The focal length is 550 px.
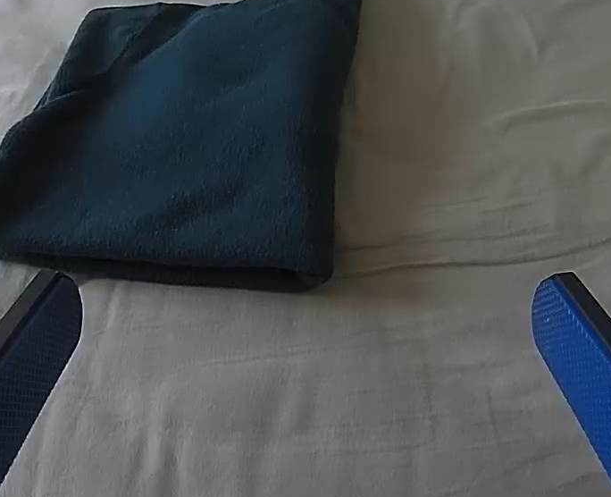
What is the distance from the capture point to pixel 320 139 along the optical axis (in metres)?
0.313

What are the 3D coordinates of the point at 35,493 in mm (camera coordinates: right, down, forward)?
(-132, 131, 237)

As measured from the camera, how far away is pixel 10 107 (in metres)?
0.408

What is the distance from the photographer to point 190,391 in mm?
270

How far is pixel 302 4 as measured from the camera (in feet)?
1.252

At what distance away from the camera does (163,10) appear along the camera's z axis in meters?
0.423

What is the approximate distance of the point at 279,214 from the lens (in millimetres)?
291

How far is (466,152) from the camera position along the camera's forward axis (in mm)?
346

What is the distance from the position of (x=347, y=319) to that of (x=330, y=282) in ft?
0.079

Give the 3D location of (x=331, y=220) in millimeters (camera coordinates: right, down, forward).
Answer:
(14, -15, 298)

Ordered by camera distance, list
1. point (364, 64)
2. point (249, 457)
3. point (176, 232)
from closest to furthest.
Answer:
point (249, 457), point (176, 232), point (364, 64)

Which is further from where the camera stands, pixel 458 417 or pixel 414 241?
pixel 414 241

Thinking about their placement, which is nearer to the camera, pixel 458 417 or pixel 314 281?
pixel 458 417

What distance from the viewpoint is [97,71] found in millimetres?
381

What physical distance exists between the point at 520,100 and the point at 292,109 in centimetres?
17.2

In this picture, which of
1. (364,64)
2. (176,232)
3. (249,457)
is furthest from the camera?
(364,64)

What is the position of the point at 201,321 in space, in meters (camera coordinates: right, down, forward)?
(-0.055, 0.040, 0.294)

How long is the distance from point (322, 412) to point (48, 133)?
9.80 inches

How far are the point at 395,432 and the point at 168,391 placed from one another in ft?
0.369

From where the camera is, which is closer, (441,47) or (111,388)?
(111,388)

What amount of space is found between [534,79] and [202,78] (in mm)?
248

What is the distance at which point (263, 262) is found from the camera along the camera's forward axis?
0.286 metres

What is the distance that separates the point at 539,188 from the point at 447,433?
0.165m
